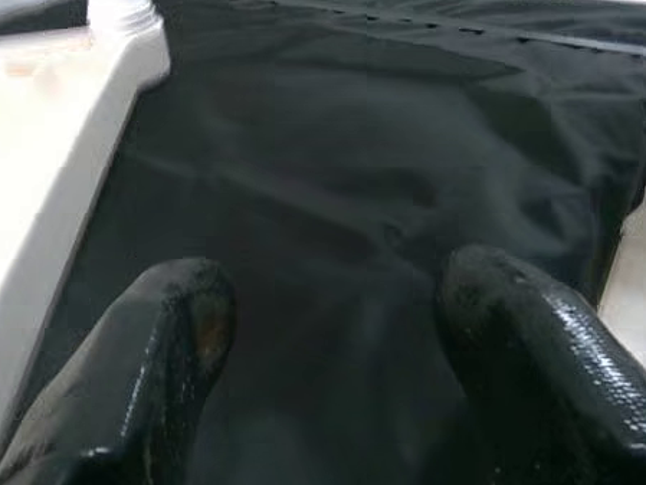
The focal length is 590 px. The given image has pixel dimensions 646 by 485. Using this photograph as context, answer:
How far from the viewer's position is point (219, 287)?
0.094m

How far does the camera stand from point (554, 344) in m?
0.069

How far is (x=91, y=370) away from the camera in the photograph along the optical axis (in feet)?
0.212

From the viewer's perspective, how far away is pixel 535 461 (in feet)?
0.232

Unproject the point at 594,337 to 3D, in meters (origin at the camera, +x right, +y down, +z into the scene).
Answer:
(0.031, 0.011, 0.070)

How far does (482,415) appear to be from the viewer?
87 millimetres

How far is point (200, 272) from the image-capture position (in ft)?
0.300

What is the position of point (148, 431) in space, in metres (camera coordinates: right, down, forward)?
(-0.018, 0.019, 0.060)

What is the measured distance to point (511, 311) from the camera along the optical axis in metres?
0.077

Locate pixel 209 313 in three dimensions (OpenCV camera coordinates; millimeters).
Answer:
(-17, 11, 88)

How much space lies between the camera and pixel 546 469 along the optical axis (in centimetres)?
6.9

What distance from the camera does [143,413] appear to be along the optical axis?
0.060 meters
